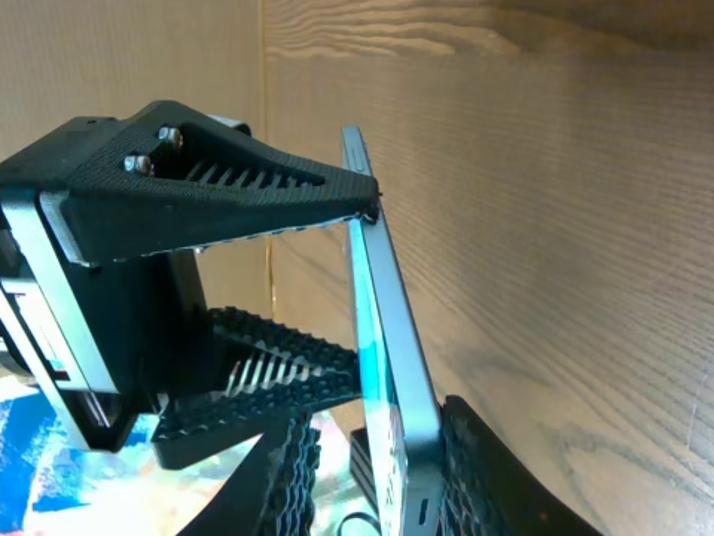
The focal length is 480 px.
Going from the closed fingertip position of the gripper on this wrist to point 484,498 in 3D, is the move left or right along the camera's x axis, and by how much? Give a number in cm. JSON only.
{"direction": "right", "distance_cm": 1.7}

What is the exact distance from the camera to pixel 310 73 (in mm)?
542

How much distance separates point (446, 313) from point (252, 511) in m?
0.317

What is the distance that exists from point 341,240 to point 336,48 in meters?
0.194

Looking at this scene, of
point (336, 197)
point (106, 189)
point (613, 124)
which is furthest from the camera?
point (613, 124)

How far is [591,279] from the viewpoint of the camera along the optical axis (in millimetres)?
246

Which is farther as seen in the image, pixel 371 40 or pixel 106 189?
pixel 371 40

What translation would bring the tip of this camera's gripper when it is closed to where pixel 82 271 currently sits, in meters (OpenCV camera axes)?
(-0.070, -0.033, 0.027)

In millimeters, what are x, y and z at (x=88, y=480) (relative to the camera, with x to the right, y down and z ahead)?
(-464, 367, 829)

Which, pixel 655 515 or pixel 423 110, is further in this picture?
pixel 423 110

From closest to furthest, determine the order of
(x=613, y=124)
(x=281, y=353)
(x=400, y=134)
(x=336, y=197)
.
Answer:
(x=336, y=197) → (x=281, y=353) → (x=613, y=124) → (x=400, y=134)

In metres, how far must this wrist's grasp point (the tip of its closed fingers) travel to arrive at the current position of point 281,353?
0.099

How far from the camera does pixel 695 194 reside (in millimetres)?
195

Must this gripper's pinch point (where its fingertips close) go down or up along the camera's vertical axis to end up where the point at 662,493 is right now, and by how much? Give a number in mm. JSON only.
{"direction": "down", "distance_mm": 72}

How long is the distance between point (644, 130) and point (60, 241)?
0.225 m

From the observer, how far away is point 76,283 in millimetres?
120

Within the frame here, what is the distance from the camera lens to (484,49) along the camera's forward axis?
0.291 meters

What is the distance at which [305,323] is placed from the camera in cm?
68.3

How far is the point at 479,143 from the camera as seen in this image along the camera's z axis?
0.306 metres

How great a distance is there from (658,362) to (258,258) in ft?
2.130

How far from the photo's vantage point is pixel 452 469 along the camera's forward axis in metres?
0.073

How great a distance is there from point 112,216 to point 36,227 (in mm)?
16

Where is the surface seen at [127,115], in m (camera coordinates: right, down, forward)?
(-0.306, -0.203, 0.638)

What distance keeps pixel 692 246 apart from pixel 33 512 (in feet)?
3.303

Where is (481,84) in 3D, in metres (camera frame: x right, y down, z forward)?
(0.077, -0.113, 0.297)

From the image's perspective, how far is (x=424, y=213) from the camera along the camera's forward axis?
0.376m

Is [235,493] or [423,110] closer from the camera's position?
[235,493]
